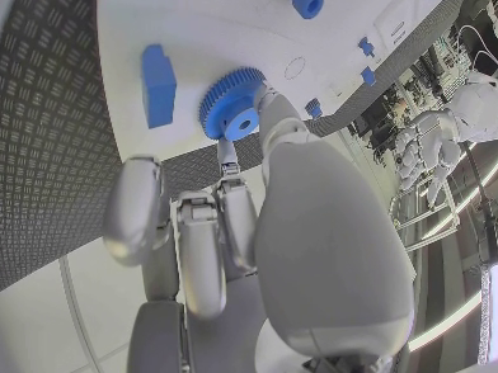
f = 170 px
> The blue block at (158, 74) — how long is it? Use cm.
approximately 3.1cm
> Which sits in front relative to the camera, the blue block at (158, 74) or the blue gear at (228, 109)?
the blue block
